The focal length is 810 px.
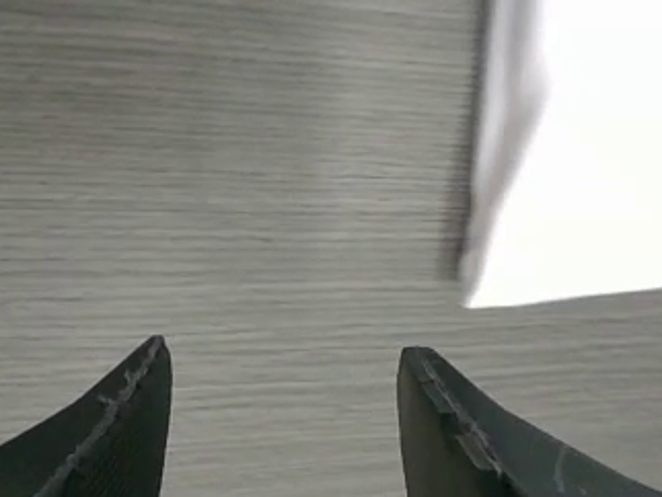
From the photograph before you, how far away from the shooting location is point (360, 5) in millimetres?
193

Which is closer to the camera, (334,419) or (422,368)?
(422,368)

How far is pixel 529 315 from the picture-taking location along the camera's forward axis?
251 millimetres

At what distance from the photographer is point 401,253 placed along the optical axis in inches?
8.93

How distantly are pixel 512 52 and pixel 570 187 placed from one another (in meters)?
0.04

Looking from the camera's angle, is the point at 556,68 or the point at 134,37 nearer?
the point at 134,37

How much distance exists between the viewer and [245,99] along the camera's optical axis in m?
0.20

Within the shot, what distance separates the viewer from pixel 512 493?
80 millimetres

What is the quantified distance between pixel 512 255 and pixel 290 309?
6.5 cm

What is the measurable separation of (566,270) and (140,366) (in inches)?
5.76

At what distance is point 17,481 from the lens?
0.08 metres

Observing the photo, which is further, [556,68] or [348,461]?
[348,461]

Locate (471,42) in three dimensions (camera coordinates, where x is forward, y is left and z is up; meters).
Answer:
(0.205, -0.035, 0.052)

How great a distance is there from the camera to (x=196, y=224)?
20.5cm

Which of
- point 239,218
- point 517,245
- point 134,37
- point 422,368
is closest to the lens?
point 422,368

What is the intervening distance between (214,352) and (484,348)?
0.276 feet

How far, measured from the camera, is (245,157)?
0.660 ft

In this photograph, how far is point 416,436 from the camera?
0.13m

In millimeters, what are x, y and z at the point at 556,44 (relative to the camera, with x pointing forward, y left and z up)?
(209, -58, 52)

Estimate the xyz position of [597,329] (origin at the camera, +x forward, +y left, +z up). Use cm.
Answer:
(26.1, -8.5, -2.6)

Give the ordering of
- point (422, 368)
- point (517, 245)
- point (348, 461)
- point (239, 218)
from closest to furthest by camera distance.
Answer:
point (422, 368)
point (239, 218)
point (517, 245)
point (348, 461)

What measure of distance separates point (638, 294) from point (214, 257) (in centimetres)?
13.9

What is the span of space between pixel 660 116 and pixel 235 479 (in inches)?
6.42
